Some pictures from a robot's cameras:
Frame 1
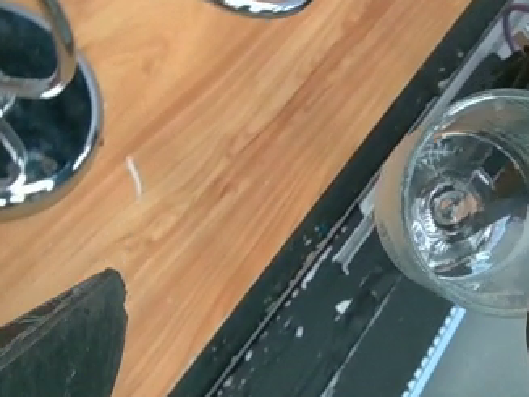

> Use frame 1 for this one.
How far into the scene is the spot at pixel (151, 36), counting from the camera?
21 inches.
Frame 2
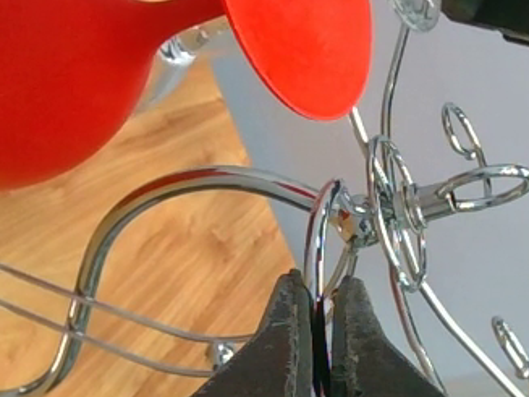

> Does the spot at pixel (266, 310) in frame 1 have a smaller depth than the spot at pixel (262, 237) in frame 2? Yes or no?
Yes.
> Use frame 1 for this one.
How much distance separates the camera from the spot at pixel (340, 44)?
24 inches.
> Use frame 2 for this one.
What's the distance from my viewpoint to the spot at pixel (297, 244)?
37 inches.
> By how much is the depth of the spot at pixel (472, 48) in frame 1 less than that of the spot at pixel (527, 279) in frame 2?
7 inches.
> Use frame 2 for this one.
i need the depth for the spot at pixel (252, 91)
35 inches.
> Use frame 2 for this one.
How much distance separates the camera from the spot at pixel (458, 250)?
35 inches.
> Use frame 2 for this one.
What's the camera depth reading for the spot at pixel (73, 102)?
8 inches.
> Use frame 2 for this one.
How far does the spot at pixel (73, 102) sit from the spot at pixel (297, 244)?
29 inches.
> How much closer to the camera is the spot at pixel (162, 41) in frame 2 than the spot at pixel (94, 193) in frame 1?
11 inches.
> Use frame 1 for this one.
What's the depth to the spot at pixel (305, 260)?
21 inches.
